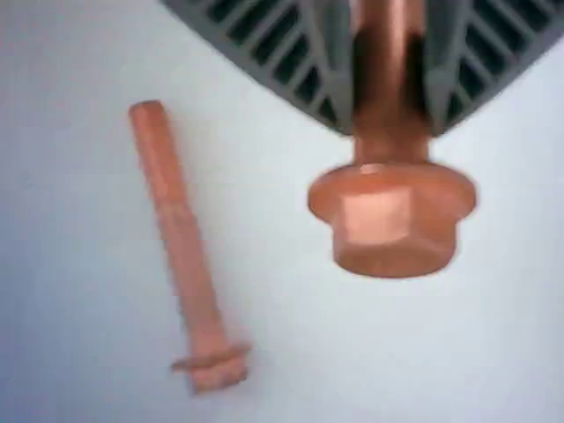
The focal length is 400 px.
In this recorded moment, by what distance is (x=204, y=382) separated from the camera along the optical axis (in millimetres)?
199

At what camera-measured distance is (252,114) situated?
20.8cm

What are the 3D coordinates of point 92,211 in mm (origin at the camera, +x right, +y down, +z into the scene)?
(-90, 2, 201)

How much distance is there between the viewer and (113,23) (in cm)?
19.8

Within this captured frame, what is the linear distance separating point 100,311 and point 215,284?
0.191ft

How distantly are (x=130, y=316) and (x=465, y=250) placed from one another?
0.182m

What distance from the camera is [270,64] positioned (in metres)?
0.072

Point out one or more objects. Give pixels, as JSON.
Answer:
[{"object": "copper flanged bolt", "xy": [392, 221]}]

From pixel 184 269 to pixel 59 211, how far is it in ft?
0.223

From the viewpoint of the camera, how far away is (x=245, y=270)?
0.210 metres

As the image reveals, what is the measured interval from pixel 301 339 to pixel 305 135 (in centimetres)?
10.8

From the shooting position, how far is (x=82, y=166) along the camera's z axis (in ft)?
0.655

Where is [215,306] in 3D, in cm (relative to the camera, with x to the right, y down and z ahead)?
(-2.9, 5.1, 20.6)

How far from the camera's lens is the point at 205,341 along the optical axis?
20.2 cm

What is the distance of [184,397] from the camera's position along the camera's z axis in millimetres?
208
